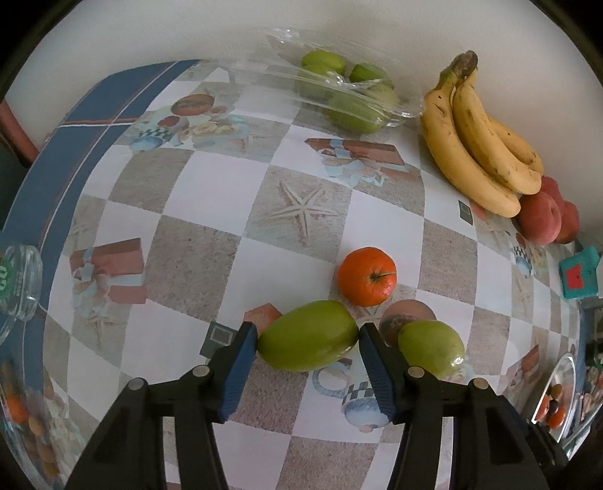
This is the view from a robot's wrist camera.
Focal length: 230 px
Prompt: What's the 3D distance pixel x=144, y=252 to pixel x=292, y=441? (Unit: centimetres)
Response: 17.2 cm.

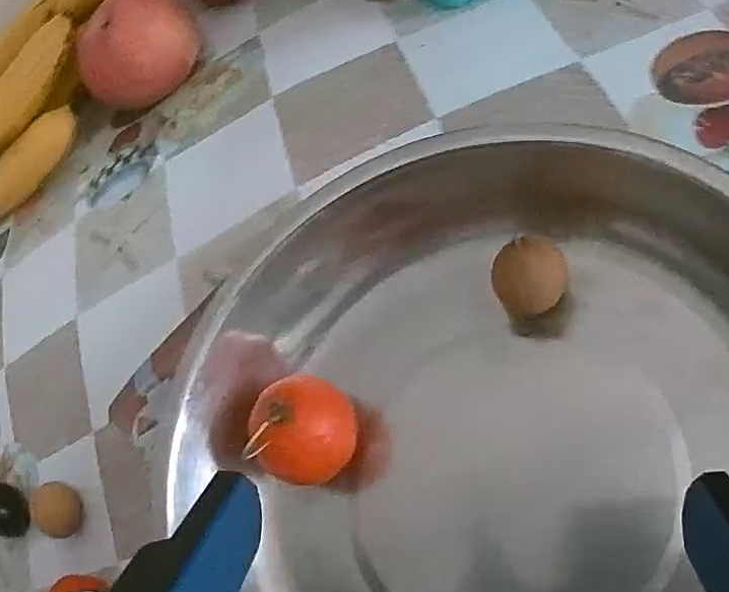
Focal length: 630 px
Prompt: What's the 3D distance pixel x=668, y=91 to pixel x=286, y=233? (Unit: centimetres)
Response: 16.0 cm.

